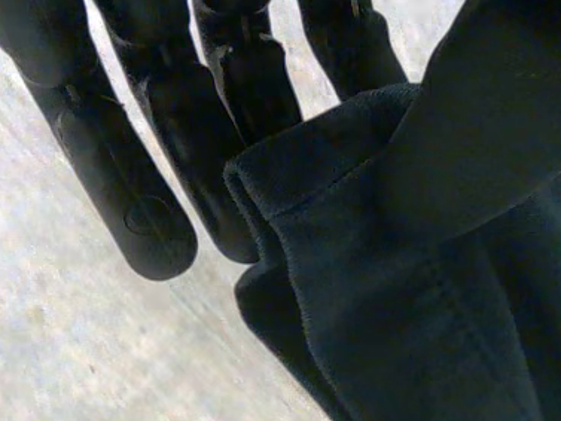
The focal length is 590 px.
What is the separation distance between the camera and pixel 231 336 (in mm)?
708

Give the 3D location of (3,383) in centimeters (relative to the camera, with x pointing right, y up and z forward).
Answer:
(-30.0, -18.7, 63.2)

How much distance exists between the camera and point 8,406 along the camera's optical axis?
0.626 metres

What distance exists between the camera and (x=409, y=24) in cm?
89.8

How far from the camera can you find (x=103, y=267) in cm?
69.2

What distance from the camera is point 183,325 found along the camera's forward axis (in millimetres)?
697

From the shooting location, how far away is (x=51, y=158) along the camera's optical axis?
2.334ft

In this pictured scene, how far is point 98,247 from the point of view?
2.287 feet

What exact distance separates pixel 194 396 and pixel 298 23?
527mm

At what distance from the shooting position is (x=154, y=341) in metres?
0.683

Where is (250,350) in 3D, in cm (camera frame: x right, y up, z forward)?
(-3.6, -17.2, 70.8)

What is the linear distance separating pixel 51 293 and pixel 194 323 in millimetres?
164

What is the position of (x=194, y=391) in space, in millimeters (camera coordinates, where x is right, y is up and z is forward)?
(-102, -215, 679)

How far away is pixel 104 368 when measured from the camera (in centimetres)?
66.2
